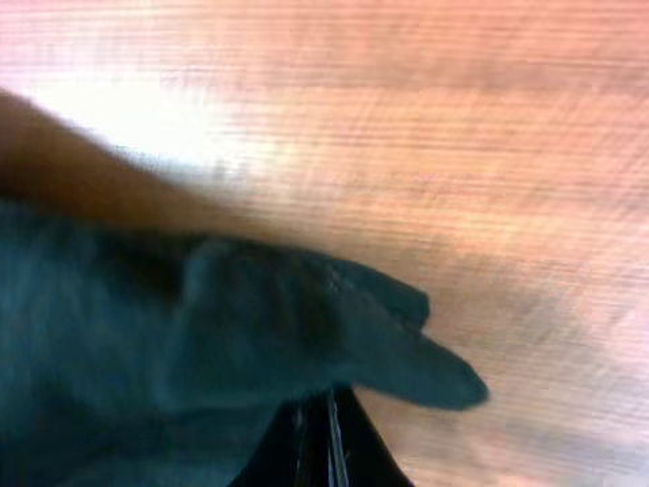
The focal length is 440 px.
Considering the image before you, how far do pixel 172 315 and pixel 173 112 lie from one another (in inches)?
2.40

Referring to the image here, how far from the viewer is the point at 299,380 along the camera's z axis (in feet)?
0.349

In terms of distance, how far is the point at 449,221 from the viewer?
0.369 ft

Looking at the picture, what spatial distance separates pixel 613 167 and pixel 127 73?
139 millimetres

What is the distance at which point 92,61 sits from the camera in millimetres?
139

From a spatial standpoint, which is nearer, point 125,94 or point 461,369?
point 461,369

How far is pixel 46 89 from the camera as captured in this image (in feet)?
0.467

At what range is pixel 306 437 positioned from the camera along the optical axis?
6.8cm

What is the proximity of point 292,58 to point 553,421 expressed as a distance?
0.117 metres

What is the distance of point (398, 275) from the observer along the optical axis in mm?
114

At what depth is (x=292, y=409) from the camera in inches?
3.02

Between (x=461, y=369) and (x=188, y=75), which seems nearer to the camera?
(x=461, y=369)

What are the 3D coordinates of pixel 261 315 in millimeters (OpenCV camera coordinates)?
(-15, 18, 108)

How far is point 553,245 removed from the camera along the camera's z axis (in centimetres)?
10.7

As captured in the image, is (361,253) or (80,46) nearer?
(361,253)

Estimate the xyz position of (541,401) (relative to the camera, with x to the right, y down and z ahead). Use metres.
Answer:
(0.053, 0.038, 0.105)

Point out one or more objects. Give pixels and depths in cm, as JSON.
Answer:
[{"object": "black cloth", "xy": [171, 337], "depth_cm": 11.3}]

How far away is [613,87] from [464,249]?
54 mm
